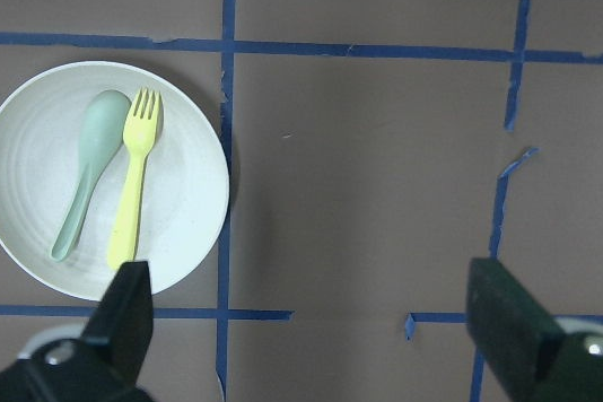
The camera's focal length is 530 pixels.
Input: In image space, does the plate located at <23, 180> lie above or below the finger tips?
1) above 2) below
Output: 1)
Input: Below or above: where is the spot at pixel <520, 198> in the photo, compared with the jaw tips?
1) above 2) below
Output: 1)
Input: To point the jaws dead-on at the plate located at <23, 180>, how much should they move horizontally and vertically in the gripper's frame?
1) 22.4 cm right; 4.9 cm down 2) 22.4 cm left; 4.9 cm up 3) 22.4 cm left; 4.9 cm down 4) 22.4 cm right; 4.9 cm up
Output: 3)
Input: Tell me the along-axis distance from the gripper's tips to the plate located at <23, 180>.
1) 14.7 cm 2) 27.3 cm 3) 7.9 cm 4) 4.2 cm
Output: 2)
